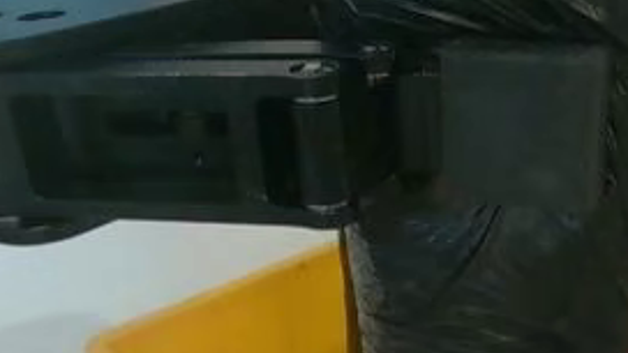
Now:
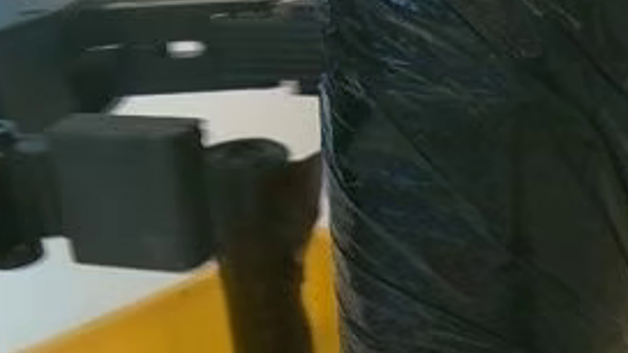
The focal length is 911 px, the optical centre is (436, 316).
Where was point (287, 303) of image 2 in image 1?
hidden
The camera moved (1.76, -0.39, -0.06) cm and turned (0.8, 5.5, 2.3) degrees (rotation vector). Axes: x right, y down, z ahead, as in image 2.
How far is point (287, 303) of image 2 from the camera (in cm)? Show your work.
In image 1: hidden, so can't triangulate
Estimated depth ≈ 44.7 cm
